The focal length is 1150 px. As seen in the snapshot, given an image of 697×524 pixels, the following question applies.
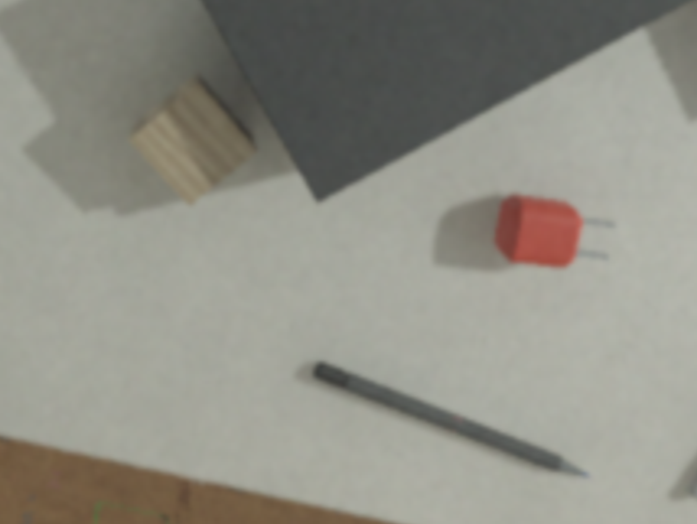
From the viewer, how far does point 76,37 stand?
15.72 inches

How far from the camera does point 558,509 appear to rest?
47.6cm

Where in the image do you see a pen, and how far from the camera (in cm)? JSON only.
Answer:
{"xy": [441, 418], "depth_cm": 44.9}

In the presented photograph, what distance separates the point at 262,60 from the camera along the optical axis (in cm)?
35.7

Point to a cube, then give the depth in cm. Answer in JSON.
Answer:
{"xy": [193, 138], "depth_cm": 38.4}

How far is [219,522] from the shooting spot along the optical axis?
107.6 cm

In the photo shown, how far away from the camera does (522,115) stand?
0.426 meters

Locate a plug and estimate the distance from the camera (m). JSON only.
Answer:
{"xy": [542, 232], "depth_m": 0.415}

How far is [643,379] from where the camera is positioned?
0.464m

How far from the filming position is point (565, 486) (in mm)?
473
